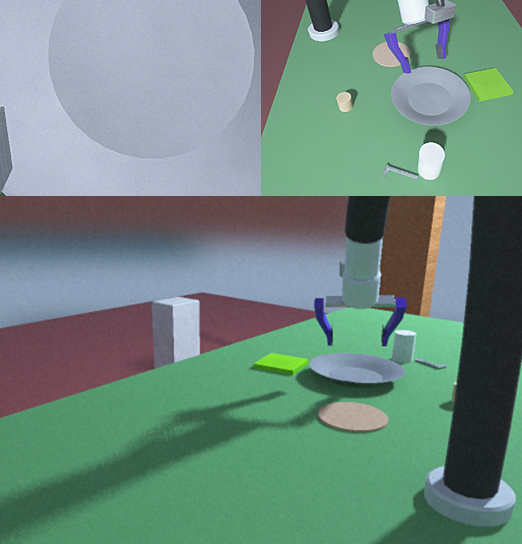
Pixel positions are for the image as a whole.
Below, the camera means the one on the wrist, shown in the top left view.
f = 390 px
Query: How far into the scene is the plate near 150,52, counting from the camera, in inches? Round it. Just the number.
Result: 7
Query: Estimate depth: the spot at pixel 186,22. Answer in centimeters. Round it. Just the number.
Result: 18
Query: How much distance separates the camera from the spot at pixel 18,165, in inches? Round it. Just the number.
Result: 7
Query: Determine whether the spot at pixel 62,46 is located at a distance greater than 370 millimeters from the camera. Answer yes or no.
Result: No
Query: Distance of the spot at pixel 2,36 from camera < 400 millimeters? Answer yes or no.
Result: Yes
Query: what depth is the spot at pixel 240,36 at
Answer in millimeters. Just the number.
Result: 185
